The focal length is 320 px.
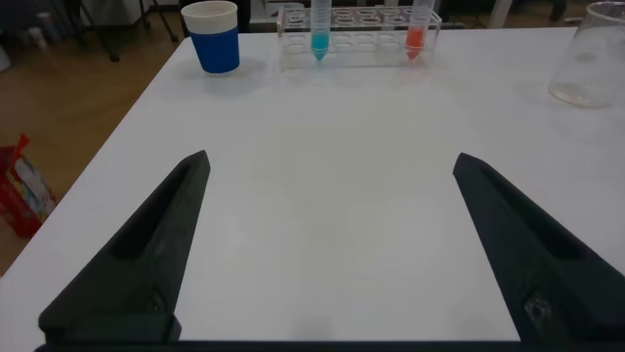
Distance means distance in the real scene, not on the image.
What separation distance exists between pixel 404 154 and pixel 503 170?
0.10 m

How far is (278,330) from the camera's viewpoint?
0.22 metres

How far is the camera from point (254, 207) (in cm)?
29.6

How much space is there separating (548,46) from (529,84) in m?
0.17

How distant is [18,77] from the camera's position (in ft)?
6.95

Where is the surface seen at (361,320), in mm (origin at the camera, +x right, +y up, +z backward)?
(38, -102, -220)

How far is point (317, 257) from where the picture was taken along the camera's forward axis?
257 mm

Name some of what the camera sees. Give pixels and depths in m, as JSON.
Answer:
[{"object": "blue-banded cup", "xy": [212, 35], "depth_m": 0.433}]

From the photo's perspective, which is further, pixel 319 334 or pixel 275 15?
pixel 275 15

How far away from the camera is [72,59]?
2.33 m

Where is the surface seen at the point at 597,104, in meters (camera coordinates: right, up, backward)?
(0.371, 0.090, -0.399)

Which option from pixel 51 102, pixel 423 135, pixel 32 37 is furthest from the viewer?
pixel 32 37

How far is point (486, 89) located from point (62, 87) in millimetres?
2447

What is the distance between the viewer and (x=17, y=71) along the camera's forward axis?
2182 mm

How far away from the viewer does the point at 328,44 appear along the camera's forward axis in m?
0.48

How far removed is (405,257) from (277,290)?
4.15 inches

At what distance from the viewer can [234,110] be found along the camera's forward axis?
1.362 ft

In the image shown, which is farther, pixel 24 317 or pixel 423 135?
pixel 423 135
